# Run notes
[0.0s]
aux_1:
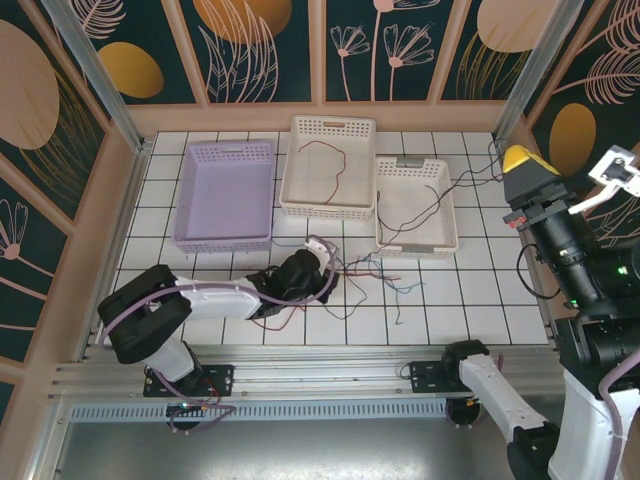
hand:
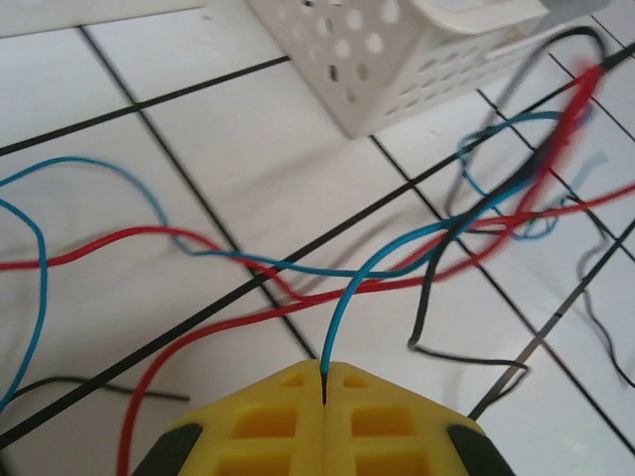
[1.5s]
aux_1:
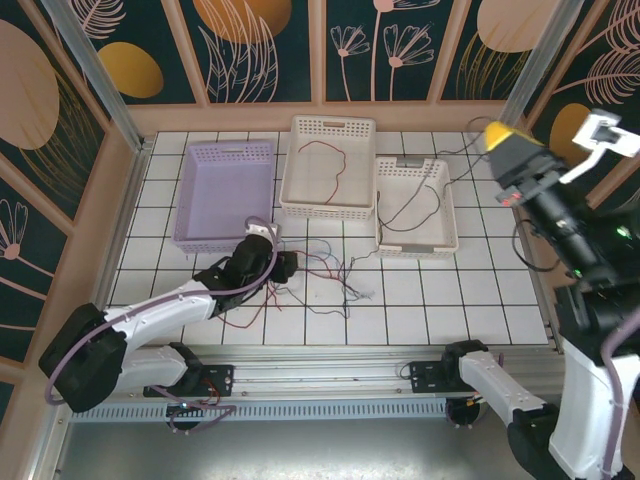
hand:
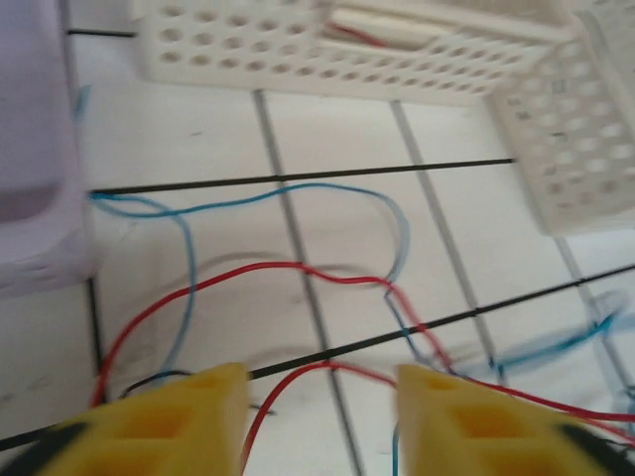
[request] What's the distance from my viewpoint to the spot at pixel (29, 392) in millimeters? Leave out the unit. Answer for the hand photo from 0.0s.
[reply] 127
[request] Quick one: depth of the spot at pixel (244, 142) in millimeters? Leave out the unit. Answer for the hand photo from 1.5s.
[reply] 225
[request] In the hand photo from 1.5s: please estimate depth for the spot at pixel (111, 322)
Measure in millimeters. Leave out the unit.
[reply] 169
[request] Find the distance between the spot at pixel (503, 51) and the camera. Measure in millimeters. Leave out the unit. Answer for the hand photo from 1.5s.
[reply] 237
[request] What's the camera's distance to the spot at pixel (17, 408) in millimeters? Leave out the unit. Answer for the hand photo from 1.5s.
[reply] 148
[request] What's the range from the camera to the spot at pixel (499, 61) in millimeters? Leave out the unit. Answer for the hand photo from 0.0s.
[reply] 223
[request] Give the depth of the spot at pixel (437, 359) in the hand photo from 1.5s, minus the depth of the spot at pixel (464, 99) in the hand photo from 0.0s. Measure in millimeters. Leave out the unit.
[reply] -37
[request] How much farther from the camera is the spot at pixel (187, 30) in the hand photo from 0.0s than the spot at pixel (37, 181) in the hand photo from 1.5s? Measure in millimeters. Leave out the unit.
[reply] 32
